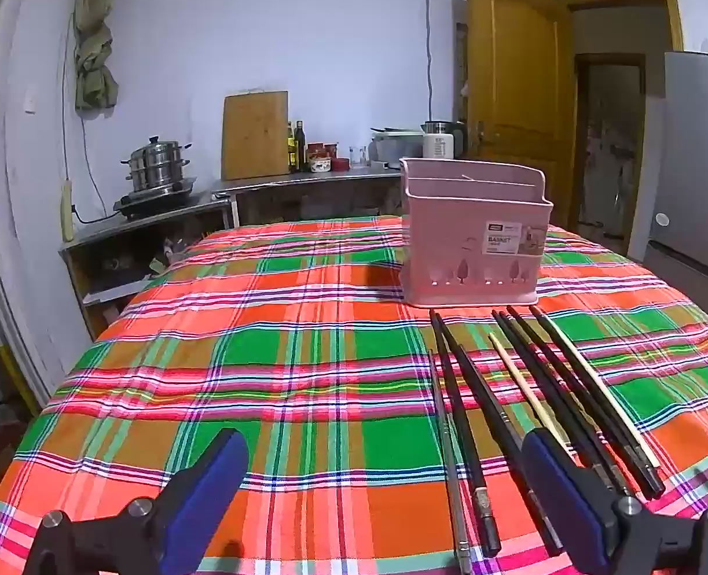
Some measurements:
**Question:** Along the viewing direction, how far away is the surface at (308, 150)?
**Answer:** about 1700 mm

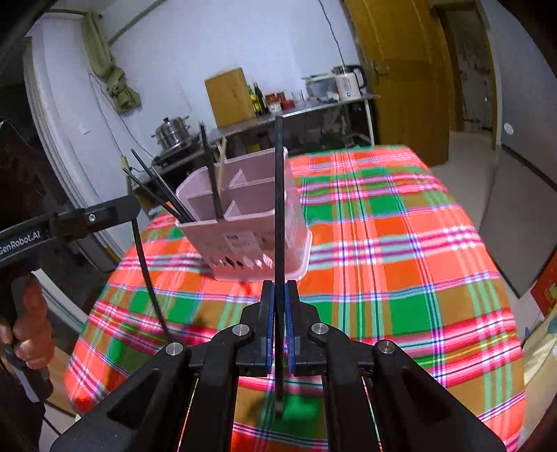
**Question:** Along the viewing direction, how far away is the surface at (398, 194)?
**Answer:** about 318 mm

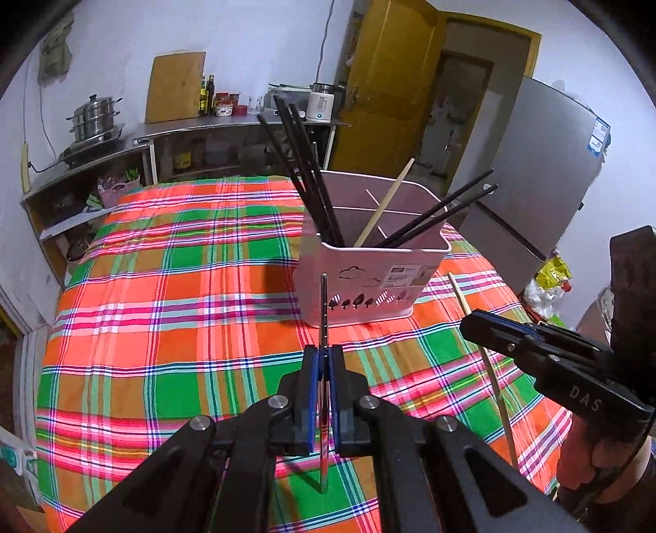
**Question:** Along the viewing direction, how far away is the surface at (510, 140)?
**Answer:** about 783 mm

